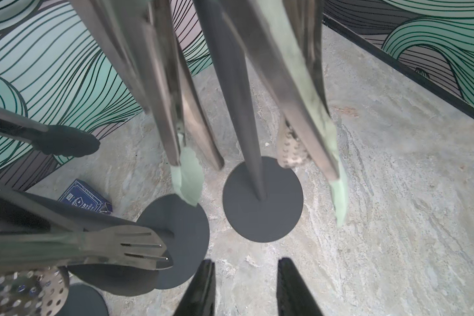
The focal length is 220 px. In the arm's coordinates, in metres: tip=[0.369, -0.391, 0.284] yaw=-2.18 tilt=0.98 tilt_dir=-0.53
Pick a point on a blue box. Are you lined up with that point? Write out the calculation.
Blue box: pixel (80, 195)
Going straight down, the gripper lands at: (267, 268)
Error right in the picture: about -0.345 m
Error up in the picture: about 0.113 m
Picture right, in the arm's axes = (cos(yaw), sin(yaw)) = (cos(-2.18), sin(-2.18)) = (-0.572, -0.820)
Picture up, in the arm's axes = (-sin(yaw), cos(yaw)) = (0.820, -0.572)
Move = error right * picture right + error up * picture up = -0.345 * (-0.572, -0.820) + 0.113 * (0.820, -0.572) = (0.290, 0.218) m
New position = tip + move = (0.369, -0.391) + (0.290, 0.218) = (0.659, -0.173) m
Length of the move = sqrt(0.290^2 + 0.218^2) = 0.363 m
Lined up (within 0.02 m)? 0.363 >= 0.02, so no
